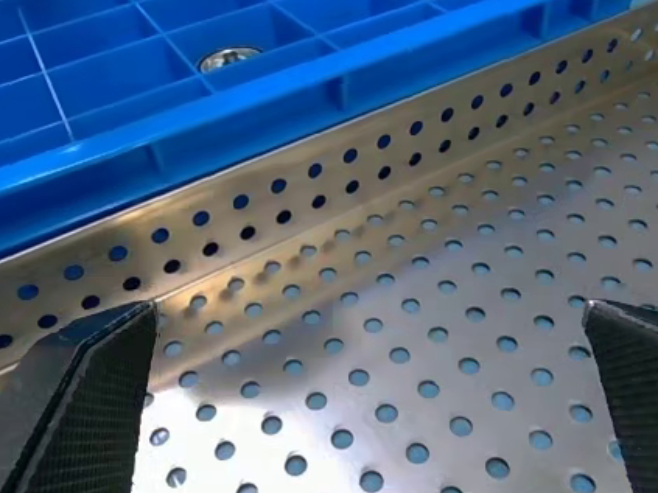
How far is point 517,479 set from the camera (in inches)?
6.31

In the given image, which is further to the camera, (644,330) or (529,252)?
(529,252)

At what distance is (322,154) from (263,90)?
31 mm

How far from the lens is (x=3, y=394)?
67 millimetres

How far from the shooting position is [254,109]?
21.3cm

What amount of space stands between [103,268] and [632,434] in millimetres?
161

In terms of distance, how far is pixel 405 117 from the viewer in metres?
0.232

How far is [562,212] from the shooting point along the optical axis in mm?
235

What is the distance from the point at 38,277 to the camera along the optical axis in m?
0.187

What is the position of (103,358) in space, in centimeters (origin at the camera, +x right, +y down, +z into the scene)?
(-2.9, 1.4, 7.6)

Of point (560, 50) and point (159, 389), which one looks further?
point (560, 50)

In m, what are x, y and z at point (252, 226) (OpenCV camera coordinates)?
(-0.028, -0.007, 0.223)

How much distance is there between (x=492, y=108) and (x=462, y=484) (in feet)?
0.505

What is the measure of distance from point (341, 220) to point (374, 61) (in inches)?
2.37

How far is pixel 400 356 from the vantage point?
0.194m

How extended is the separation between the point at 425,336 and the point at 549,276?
0.169 feet

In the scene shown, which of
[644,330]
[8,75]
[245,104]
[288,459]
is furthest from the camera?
[8,75]

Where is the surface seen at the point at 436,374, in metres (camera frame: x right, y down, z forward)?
(0.032, 0.039, 0.187)

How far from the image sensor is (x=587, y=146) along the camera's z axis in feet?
0.863

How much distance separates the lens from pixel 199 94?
0.848ft

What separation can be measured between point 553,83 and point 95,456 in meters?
0.248

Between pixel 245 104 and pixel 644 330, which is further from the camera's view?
pixel 245 104

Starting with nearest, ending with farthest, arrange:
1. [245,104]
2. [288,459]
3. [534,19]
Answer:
[288,459] → [245,104] → [534,19]
